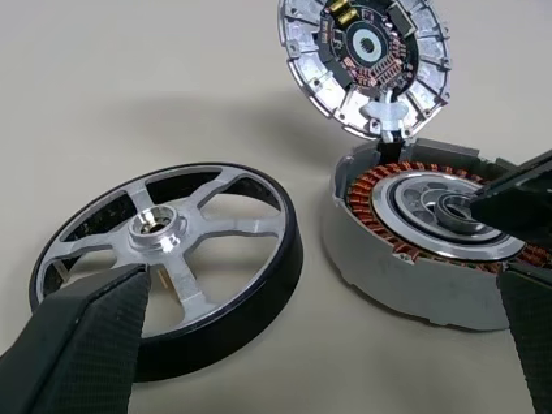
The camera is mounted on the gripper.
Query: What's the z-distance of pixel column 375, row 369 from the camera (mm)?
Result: Approx. 152 mm
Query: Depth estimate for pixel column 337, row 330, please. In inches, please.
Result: Approx. 6.5 in
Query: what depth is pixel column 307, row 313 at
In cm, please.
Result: Approx. 17.2 cm
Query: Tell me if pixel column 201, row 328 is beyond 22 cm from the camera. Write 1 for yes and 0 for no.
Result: 0
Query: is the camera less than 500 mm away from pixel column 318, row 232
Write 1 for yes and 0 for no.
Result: 1
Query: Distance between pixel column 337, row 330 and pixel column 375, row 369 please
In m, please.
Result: Approx. 0.019 m
